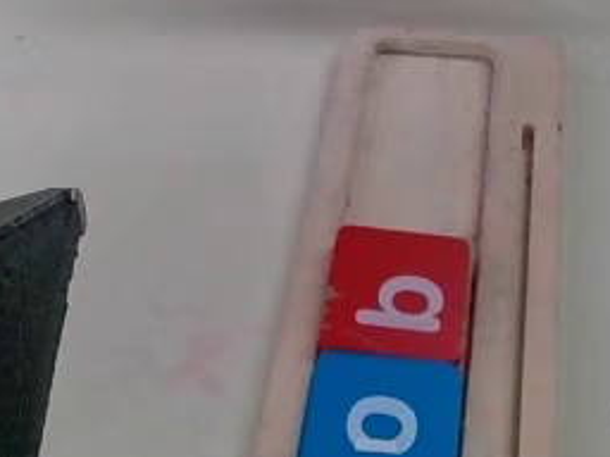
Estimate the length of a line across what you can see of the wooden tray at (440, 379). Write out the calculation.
Physical size ≈ 6.0 cm
Edges: (266, 373), (556, 384)
Size in the image = √((556 − 266)² + (384 − 373)²) = 290 px
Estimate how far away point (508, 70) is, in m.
0.242
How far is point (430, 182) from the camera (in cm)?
22.4
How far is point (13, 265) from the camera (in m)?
0.083
